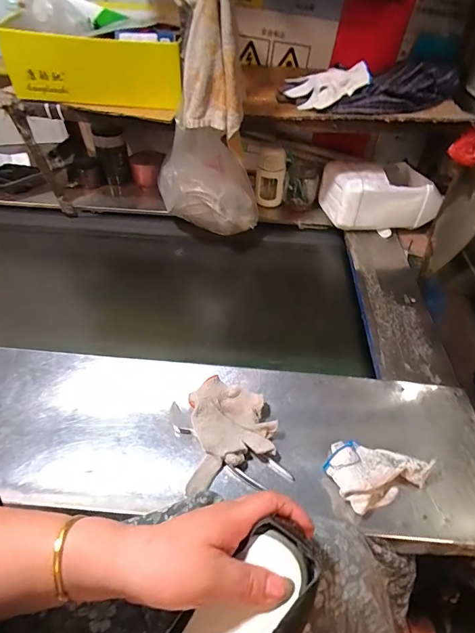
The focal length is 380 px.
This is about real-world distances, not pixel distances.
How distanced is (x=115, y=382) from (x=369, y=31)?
3.508 feet

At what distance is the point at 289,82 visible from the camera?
82.6 cm

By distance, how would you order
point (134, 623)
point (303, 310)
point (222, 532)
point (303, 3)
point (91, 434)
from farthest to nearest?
1. point (303, 3)
2. point (303, 310)
3. point (91, 434)
4. point (134, 623)
5. point (222, 532)

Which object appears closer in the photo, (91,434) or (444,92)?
(91,434)

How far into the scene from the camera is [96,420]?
0.56m

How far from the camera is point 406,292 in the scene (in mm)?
789

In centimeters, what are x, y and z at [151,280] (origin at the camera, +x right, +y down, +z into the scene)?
(-21.4, -9.0, 95.0)

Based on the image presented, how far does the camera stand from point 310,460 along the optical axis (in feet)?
1.72

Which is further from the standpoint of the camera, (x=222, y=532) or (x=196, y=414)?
(x=196, y=414)

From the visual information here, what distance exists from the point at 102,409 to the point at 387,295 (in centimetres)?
57.2

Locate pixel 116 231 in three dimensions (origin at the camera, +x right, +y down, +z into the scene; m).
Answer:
(-0.313, -0.221, 0.981)

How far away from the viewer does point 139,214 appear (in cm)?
99.4

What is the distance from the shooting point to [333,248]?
36.04 inches

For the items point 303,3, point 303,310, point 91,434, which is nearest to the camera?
point 91,434

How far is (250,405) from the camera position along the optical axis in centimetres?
56.2

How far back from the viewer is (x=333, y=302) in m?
0.78

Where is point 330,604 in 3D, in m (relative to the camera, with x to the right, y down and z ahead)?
(0.081, 0.247, 0.336)

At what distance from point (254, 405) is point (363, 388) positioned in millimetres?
173

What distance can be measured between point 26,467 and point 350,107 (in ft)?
2.72

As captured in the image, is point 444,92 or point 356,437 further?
point 444,92

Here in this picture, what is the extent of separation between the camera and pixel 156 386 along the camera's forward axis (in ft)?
1.93

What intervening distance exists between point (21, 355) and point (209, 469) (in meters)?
0.35

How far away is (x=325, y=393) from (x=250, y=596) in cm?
34.6
